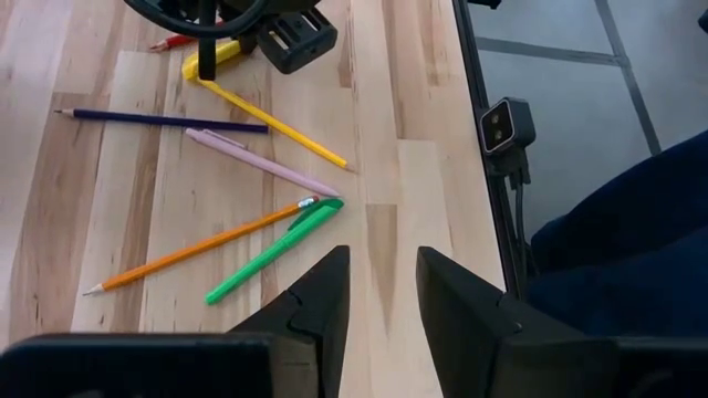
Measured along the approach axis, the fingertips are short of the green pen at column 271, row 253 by 17 centimetres.
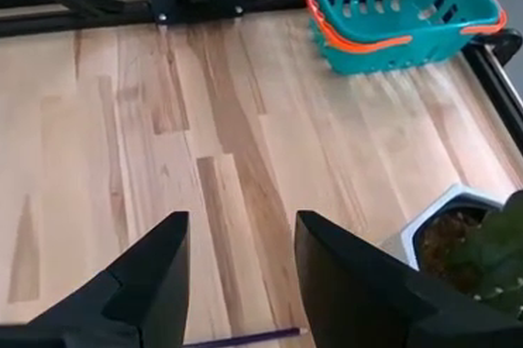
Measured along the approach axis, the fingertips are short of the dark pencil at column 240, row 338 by 26 centimetres.
